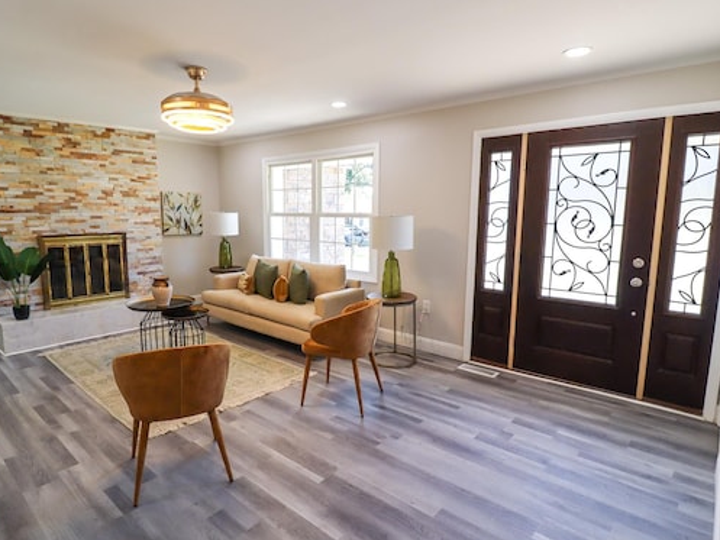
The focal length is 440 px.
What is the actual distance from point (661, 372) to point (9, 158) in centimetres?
635

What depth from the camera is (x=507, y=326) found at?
4.11 meters

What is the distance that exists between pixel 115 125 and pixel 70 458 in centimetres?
413

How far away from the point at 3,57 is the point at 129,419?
8.60ft

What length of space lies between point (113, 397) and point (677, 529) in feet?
11.9

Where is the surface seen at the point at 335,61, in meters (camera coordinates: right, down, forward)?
(-0.18, -1.45, 3.09)

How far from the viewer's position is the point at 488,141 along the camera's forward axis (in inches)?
160

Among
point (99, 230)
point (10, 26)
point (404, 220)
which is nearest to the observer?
point (10, 26)

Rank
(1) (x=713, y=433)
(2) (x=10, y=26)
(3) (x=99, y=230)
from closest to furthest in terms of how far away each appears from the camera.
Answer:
1. (2) (x=10, y=26)
2. (1) (x=713, y=433)
3. (3) (x=99, y=230)

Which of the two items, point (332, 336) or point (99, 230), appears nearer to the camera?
point (332, 336)

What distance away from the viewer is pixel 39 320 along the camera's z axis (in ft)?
14.4

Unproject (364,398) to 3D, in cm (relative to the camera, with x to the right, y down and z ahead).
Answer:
(3, 102, 344)

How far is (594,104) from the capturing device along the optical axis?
11.6 ft

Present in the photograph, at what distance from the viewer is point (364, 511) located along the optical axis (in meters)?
2.15

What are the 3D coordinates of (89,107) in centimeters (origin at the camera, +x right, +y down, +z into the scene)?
(-274, -164, 429)

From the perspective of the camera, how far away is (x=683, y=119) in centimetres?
322

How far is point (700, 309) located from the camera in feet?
10.7

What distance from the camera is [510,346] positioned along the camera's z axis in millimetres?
4120

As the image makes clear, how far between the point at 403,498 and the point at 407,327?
261cm

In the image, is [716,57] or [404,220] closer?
[716,57]

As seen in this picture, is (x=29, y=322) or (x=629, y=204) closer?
(x=629, y=204)

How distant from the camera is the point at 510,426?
3.08 metres

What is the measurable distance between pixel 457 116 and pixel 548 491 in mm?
3221
